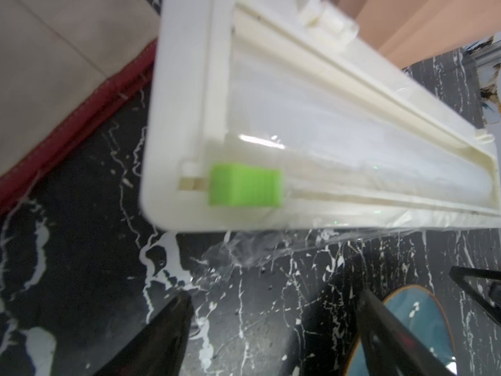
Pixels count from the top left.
> how far is the hand from the green slider at the finger tips
Give it in meters.
0.065 m
